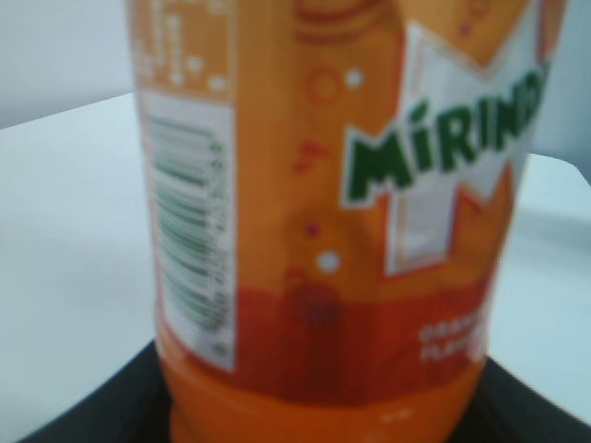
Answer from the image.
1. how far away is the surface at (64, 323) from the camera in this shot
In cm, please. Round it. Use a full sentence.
From the lens, the surface at (64, 323) is about 23 centimetres away.
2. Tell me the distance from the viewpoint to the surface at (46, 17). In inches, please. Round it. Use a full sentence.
From where the picture was taken, the surface at (46, 17) is about 19 inches away.
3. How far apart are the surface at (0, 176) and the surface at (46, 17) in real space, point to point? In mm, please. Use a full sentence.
Between the surface at (0, 176) and the surface at (46, 17), the distance is 248 millimetres.
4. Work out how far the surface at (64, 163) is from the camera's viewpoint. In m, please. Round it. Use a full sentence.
Relative to the camera, the surface at (64, 163) sits at a depth of 0.36 metres.
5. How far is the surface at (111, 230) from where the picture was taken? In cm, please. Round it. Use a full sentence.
Relative to the camera, the surface at (111, 230) sits at a depth of 30 centimetres.
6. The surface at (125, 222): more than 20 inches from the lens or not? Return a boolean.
False
